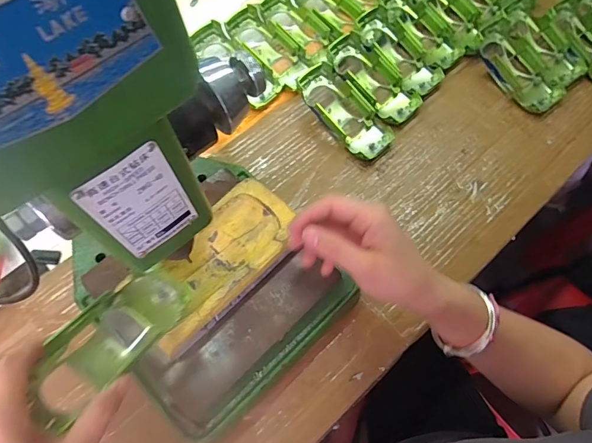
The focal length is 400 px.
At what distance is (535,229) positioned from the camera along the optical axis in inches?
43.51

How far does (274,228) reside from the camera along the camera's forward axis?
0.37 m

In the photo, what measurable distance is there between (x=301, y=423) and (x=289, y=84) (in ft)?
1.31

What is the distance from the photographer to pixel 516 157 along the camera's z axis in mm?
477

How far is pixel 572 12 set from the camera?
1.786 ft

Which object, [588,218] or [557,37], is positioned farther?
[588,218]

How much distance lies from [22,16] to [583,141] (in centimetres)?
56.3

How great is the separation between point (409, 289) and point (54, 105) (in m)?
0.25

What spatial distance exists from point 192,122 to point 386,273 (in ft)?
0.55

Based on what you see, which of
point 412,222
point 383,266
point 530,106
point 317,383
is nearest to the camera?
point 383,266

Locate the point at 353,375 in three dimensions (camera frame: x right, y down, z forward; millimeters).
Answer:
(56, 150, 379)

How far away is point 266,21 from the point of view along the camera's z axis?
55.8cm

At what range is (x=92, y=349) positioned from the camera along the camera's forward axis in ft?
1.01

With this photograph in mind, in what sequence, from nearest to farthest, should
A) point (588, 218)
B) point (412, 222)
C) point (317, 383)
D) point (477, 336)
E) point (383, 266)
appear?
1. point (383, 266)
2. point (477, 336)
3. point (317, 383)
4. point (412, 222)
5. point (588, 218)

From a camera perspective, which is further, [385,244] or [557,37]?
[557,37]

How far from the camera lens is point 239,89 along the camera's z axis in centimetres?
25.6

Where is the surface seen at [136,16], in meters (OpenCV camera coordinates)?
(-0.047, -0.060, 0.122)

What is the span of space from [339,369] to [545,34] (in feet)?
1.68

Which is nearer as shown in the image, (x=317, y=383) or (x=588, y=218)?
(x=317, y=383)

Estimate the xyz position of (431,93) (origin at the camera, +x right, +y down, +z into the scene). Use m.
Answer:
(0.178, -0.167, 0.530)

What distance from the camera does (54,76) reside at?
116 mm

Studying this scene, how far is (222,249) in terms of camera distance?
0.38 metres

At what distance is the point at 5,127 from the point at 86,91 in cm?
2.4
